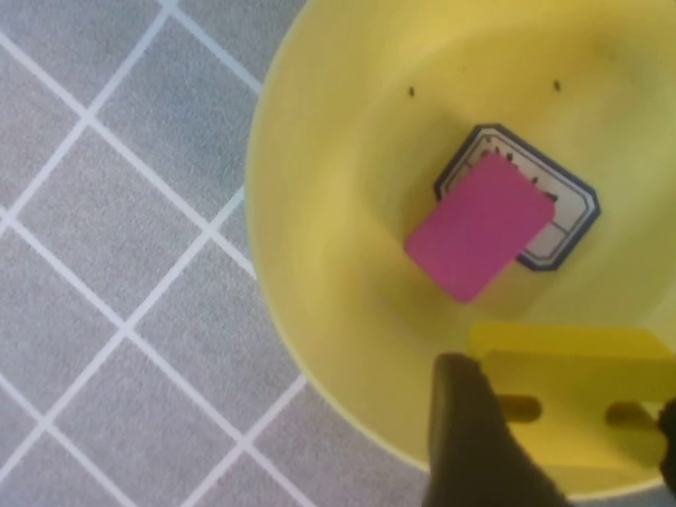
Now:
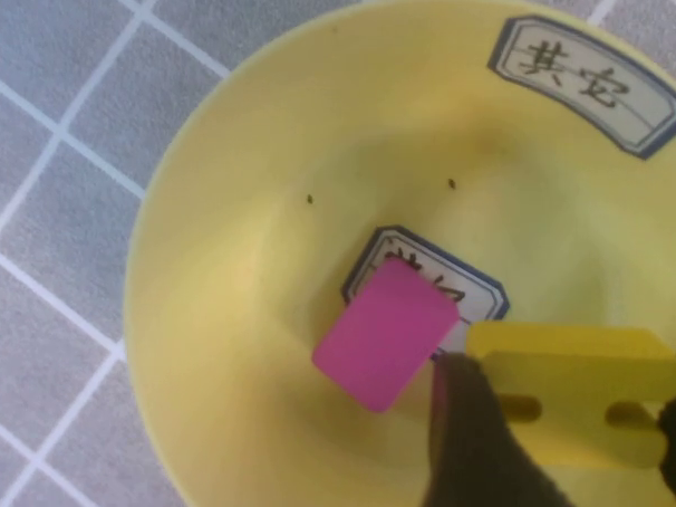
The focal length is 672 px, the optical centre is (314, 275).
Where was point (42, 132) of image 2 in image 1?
[152, 5]
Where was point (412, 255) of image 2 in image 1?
[509, 155]
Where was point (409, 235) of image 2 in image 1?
[508, 134]
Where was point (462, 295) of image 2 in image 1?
[555, 198]
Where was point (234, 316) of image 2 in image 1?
[330, 201]
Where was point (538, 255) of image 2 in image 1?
[635, 163]
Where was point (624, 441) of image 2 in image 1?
moved
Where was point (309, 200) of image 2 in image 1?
[411, 93]
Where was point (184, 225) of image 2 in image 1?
[302, 99]
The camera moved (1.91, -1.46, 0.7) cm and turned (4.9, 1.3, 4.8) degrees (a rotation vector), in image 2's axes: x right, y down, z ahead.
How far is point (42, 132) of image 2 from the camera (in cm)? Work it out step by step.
Same point in image 1: (152, 5)
Lens distortion: small
Corrected for the turn = (152, 5) rotated by (-4.9, -1.3, -4.8) degrees = (122, 83)
Shift in x = 122 - 42 = 80 px
Pixels from centre = 122 - 314 = -192 px
Depth = (focal length × move right - pixels from centre × move ahead) / shift = (672 × 1.91 - (-192) × 0.7) / 80 = (1283.52 - (-134.4)) / 80 = 1417.92 / 80 = 17.7 cm
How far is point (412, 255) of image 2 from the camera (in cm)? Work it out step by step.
Same point in image 1: (509, 155)
Lens distortion: small
Corrected for the turn = (509, 155) rotated by (-4.9, -1.3, -4.8) degrees = (482, 199)
Shift in x = 482 - 412 = 70 px
Pixels from centre = 482 - 314 = 168 px
Depth = (focal length × move right - pixels from centre × move ahead) / shift = (672 × 1.91 - 168 × 0.7) / 70 = (1283.52 - 117.6) / 70 = 1165.92 / 70 = 16.7 cm
